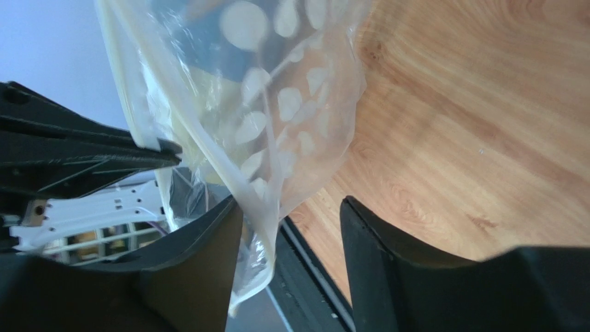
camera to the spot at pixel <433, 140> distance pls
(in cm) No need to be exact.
27 centimetres
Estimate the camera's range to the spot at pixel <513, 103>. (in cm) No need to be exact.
22 centimetres
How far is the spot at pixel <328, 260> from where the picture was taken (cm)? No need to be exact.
41 centimetres
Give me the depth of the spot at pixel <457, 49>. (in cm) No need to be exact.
25 centimetres
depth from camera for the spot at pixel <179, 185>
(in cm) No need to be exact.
20 centimetres
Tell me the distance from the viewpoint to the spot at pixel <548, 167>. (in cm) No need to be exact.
21 centimetres
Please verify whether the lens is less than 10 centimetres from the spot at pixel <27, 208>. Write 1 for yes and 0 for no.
0
